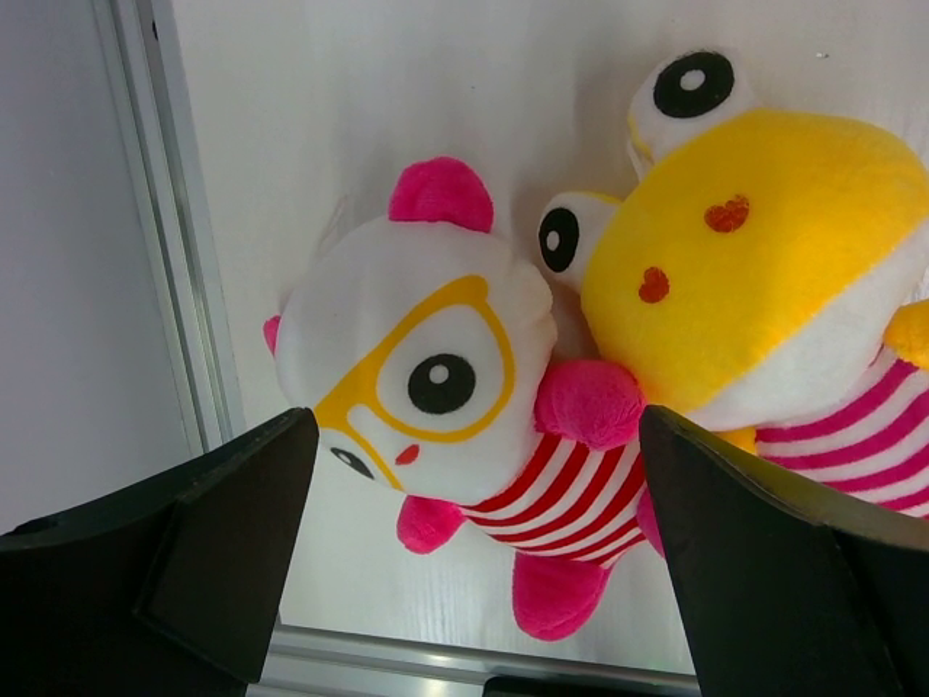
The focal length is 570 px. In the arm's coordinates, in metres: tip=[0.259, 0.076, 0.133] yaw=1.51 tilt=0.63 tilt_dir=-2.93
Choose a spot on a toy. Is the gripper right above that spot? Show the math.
Toy: pixel (414, 337)
Spot straight below the gripper: (498, 380)
Gap right in the image: about -0.027 m
Gap up in the image: about 0.014 m
Image right, in the arm's axes = (cos(yaw), sin(yaw)) = (cos(1.51), sin(1.51)) = (0.061, 0.998)
Image up, in the arm's axes = (-sin(yaw), cos(yaw)) = (-0.998, 0.061)
Move = gap right * image right + gap up * image up = -0.027 * (0.061, 0.998) + 0.014 * (-0.998, 0.061) = (-0.016, -0.026) m
New position = tip + move = (0.259, 0.076) + (-0.016, -0.026) = (0.243, 0.050) m
Length of the move = sqrt((-0.016)^2 + (-0.026)^2) = 0.031 m
Lined up (within 0.02 m)? 0.031 >= 0.02, so no
